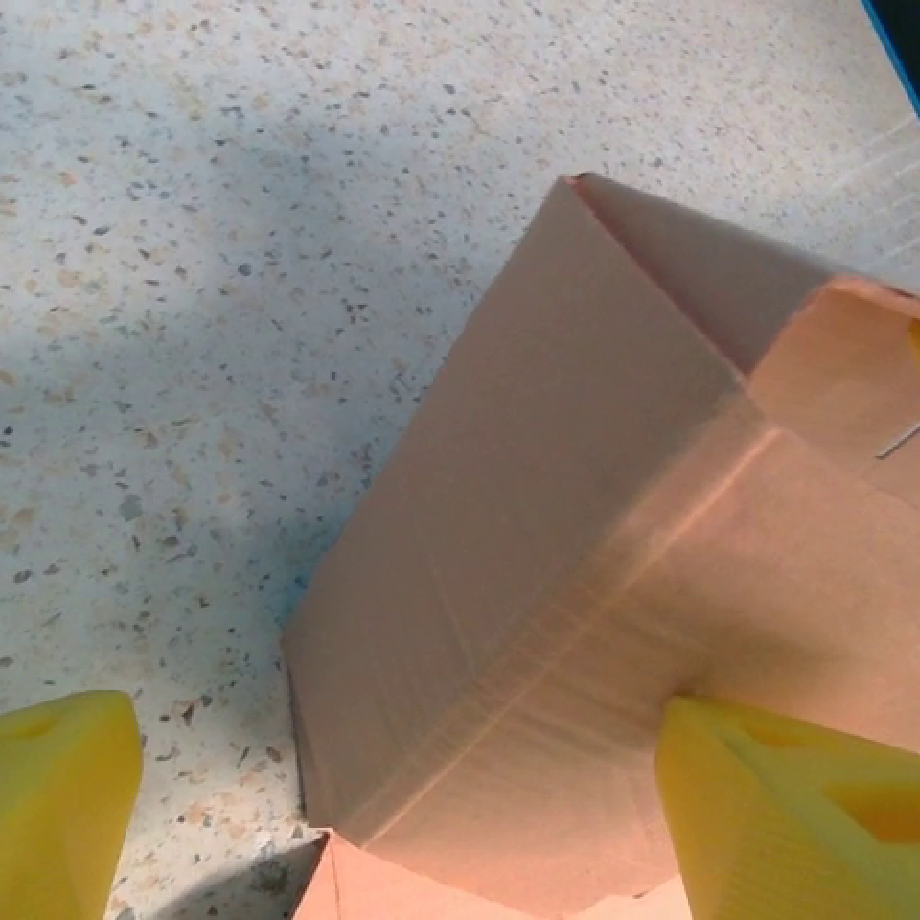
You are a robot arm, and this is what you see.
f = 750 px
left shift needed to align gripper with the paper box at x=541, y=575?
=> No
